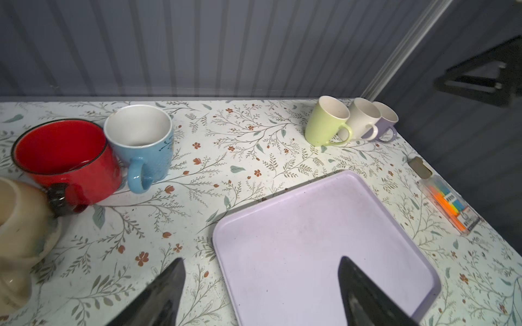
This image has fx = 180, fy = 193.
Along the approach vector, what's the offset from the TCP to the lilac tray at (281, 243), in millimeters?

approx. 164 mm

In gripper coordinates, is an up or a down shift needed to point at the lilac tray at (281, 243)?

down

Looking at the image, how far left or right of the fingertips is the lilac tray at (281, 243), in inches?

right 1.5 in

